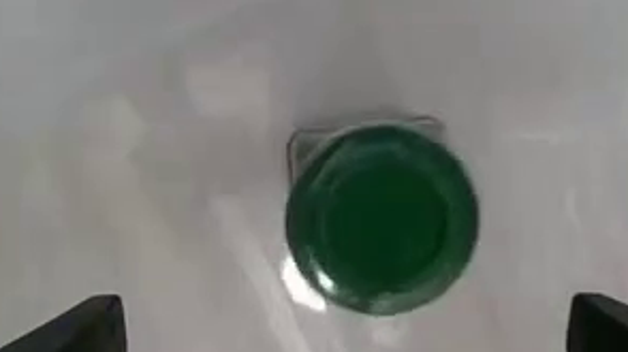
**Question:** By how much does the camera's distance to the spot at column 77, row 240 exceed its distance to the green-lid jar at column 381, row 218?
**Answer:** Something like 121mm.

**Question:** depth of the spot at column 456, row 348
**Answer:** Its depth is about 276mm.

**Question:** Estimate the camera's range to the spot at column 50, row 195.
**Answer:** Around 264mm.

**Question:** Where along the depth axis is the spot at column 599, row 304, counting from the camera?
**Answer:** 101mm, roughly.

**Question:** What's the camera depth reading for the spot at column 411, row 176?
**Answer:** I'd say 145mm.

